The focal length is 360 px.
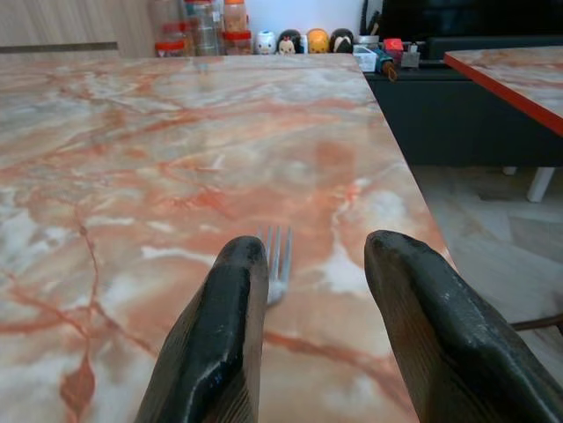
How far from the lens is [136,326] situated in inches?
6.82

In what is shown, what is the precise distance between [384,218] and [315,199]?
52 mm

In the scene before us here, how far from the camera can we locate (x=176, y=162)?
32.4cm

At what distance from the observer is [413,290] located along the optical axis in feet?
0.227

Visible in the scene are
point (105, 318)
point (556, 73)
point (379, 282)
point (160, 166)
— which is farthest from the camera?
point (556, 73)

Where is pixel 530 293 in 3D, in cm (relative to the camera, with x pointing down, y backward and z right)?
(22.9, -96.2, 67.6)

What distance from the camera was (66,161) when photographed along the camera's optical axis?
336 mm

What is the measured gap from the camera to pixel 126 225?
0.244 m

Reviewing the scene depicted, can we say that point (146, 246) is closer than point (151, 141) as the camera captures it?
Yes

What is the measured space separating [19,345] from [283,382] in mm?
127

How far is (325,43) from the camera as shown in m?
1.321

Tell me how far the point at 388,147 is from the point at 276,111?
156 mm

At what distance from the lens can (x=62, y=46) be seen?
100.8 cm

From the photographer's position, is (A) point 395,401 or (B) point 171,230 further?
(B) point 171,230

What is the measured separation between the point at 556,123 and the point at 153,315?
1.475 feet

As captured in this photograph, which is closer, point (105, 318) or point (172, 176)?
point (105, 318)

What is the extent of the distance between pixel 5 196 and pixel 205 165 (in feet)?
0.525

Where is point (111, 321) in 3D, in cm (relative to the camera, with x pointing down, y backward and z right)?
(5.6, -17.7, -8.5)

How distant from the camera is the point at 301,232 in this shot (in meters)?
0.229

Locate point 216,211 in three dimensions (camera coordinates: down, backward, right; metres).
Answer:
(0.002, -0.253, -0.046)

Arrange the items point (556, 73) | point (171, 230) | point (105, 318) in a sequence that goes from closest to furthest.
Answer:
point (105, 318) → point (171, 230) → point (556, 73)

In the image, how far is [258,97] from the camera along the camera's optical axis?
1.588 feet

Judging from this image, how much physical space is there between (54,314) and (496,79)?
0.602 metres
